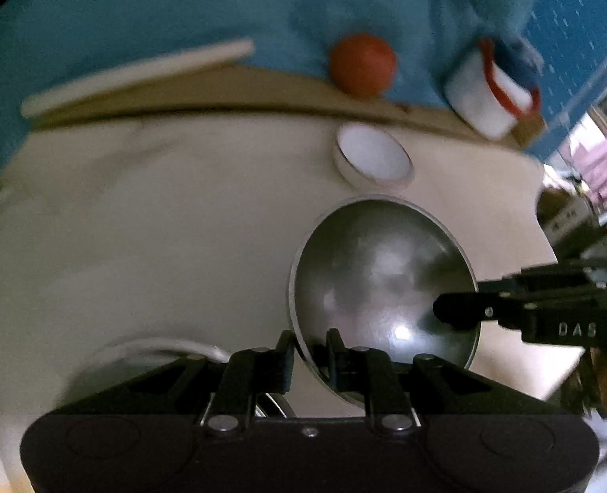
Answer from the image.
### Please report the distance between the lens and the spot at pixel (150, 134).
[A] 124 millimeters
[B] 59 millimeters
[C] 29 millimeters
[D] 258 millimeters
D

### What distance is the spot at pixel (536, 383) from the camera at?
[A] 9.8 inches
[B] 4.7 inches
A

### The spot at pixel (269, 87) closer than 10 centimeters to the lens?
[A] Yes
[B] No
B

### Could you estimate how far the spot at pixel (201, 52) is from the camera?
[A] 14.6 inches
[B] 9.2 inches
B

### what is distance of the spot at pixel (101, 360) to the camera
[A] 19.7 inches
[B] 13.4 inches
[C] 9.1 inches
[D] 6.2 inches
D

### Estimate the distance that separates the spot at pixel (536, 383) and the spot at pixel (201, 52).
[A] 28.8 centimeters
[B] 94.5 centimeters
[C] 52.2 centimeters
C

